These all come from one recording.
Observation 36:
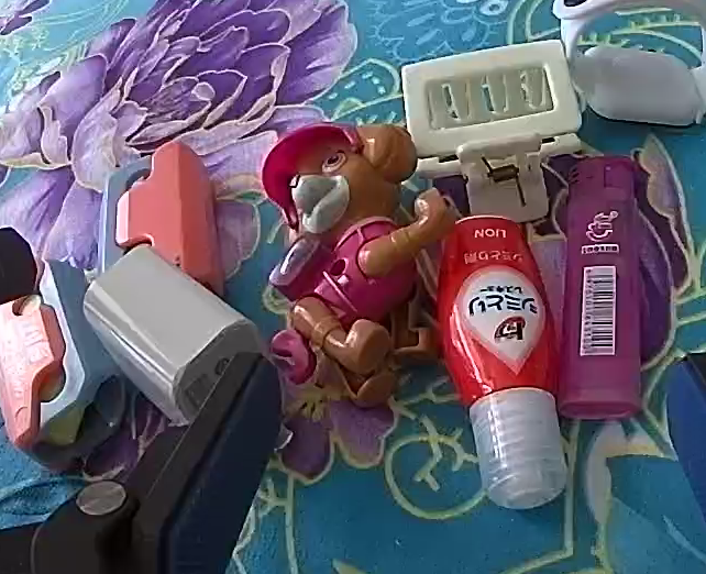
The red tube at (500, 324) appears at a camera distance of 6.0 inches.
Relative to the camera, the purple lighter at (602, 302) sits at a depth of 6.2 inches.
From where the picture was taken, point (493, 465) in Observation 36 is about 5.4 inches away.
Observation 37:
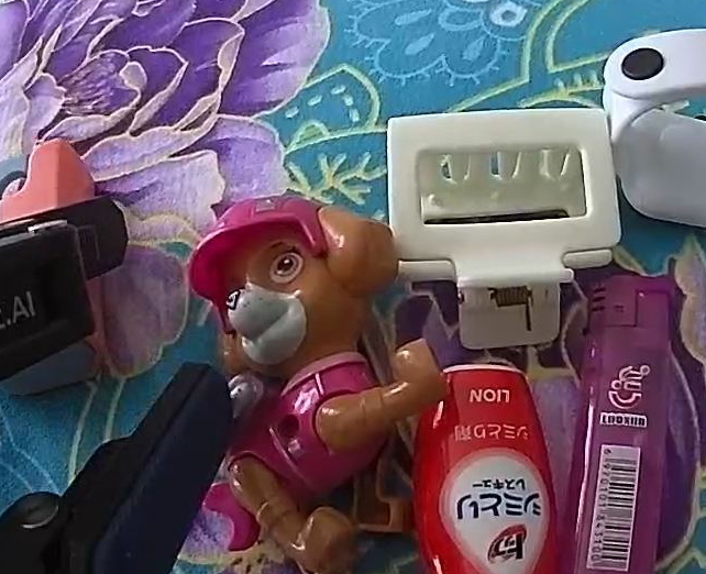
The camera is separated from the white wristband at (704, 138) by 6.0 inches.
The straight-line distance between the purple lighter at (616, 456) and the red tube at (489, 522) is 1.2 inches.
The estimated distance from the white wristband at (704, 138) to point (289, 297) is 4.3 inches.
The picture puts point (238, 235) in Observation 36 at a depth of 8.7 inches.
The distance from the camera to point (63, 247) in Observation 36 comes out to 9.7 inches.
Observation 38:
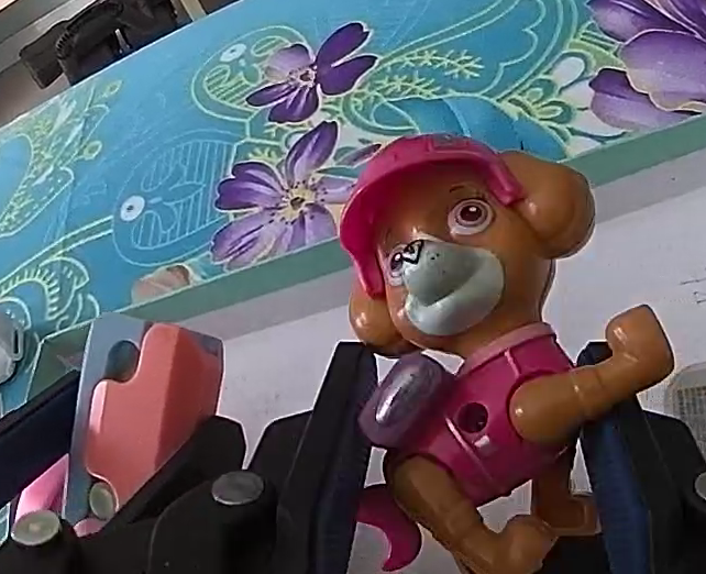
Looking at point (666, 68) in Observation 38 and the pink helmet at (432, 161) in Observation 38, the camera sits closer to the pink helmet at (432, 161) in Observation 38.
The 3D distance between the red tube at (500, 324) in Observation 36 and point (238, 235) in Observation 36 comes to 4.0 inches.
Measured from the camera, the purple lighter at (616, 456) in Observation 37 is 5.0 inches away.
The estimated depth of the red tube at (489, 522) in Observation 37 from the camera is 4.6 inches.
